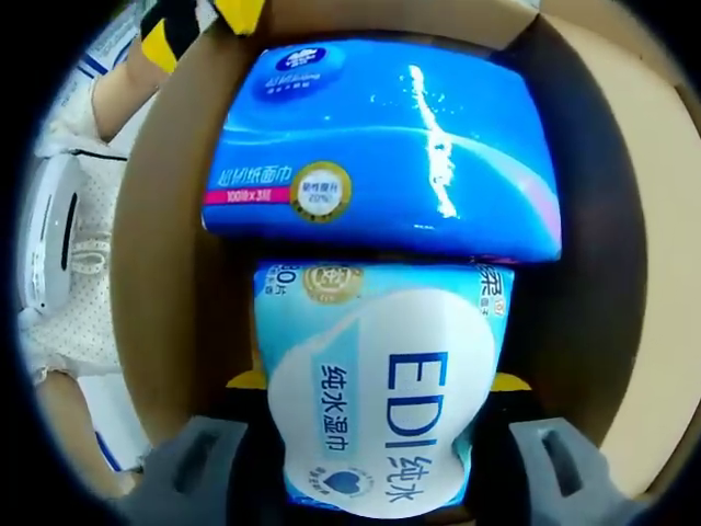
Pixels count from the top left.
Operator: Roughly how far is the spot at 182,248 from the spot at 197,300 in the actual scene?
Robot: 23 mm
Operator: how far away is the spot at 197,300 from the camera in this shot
Robot: 75 mm
Operator: what's the real distance the spot at 229,228 to the spot at 220,186
Robot: 15 mm
